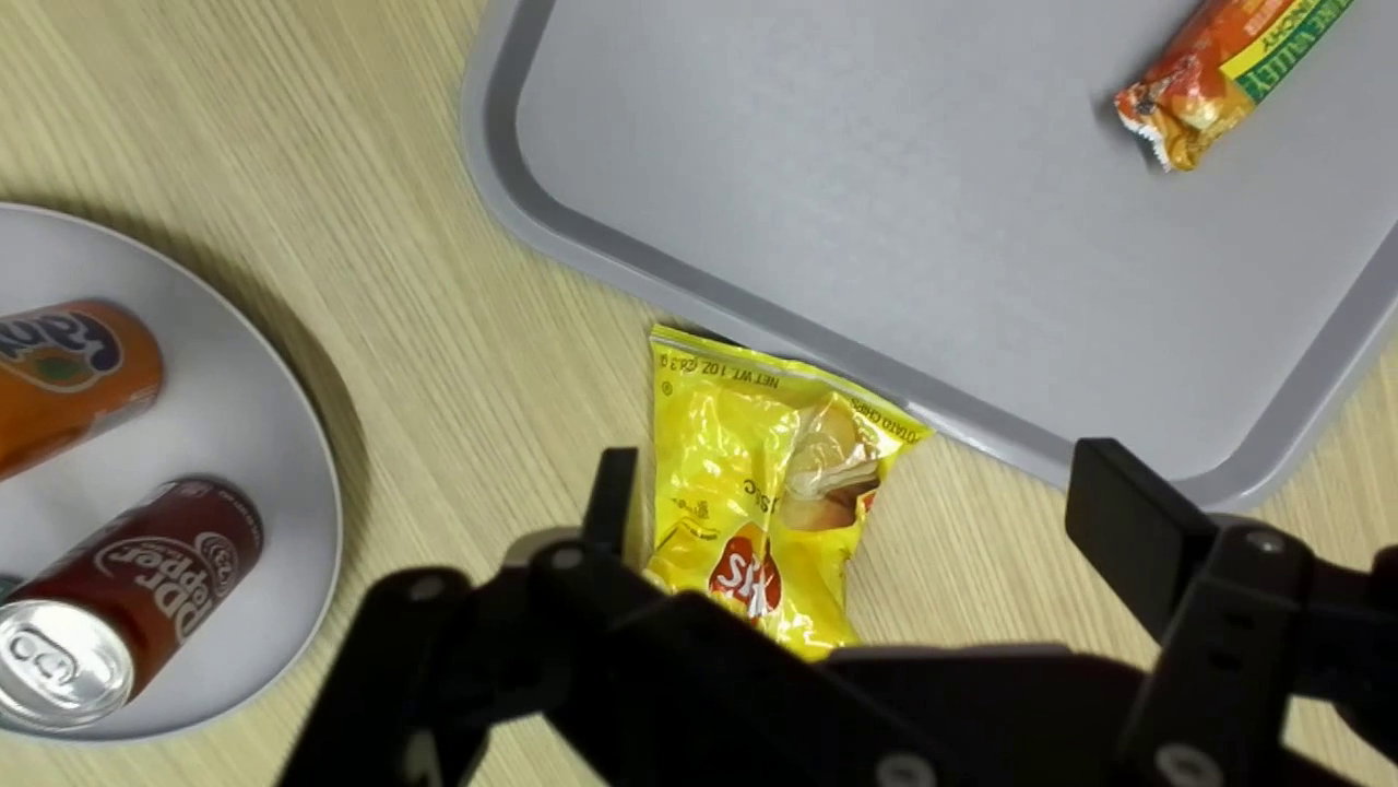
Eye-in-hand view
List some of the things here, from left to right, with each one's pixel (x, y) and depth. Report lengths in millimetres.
- orange soda can: [73, 372], 303 mm
- dark red soda can: [80, 639], 283 mm
- gray round plate: [228, 407], 365 mm
- yellow chip bag: [770, 470], 335 mm
- gray tray: [943, 208], 352 mm

